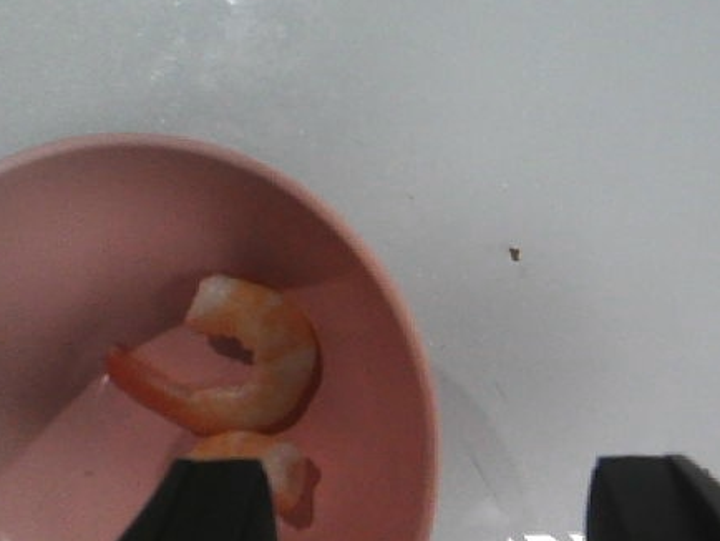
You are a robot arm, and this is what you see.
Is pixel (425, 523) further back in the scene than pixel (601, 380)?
No.
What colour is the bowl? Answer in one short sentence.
The bowl is pink.
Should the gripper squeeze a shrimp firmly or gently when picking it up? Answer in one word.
Gently
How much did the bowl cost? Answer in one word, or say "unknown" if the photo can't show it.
Unknown
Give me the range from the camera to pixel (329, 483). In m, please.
0.22
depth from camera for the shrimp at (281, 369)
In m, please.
0.22
